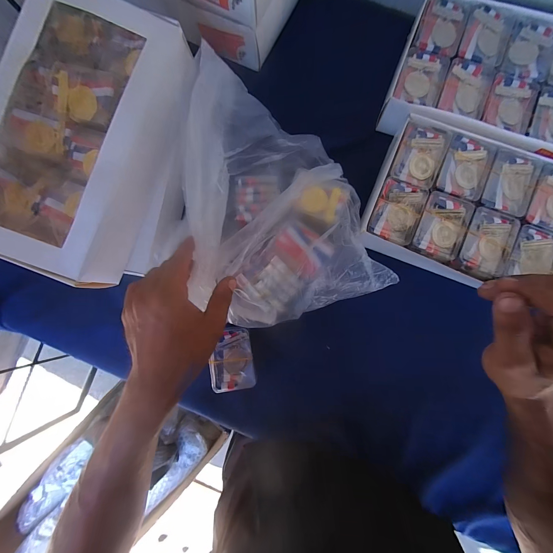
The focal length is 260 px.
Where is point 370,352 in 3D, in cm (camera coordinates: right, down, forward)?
(14.7, 11.9, 40.7)

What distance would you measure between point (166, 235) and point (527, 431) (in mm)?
447

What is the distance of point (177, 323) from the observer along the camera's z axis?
0.231 meters

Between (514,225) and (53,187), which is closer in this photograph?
(53,187)

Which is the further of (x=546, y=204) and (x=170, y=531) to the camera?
(x=170, y=531)

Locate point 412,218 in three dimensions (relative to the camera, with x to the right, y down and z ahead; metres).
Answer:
(0.173, -0.074, 0.333)

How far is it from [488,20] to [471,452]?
1.869ft

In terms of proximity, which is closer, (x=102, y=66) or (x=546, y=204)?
(x=102, y=66)

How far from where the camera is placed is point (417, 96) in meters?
0.344

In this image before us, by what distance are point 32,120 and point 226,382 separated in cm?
37.0

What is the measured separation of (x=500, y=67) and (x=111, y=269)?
1.834ft

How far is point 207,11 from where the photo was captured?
0.351 meters

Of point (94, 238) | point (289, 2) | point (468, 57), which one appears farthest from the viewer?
point (289, 2)

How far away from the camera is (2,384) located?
620mm

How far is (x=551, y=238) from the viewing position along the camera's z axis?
32.0cm

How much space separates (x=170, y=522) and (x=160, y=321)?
1.831m

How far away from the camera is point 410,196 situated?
33.4 cm

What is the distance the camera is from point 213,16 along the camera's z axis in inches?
13.91

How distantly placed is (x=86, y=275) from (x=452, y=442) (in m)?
0.504

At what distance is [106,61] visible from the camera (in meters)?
0.294

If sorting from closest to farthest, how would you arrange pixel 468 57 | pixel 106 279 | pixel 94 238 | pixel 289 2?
pixel 94 238 < pixel 106 279 < pixel 468 57 < pixel 289 2

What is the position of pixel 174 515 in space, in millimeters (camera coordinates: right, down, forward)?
(-559, 1315, 1430)

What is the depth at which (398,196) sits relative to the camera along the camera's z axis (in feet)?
1.095
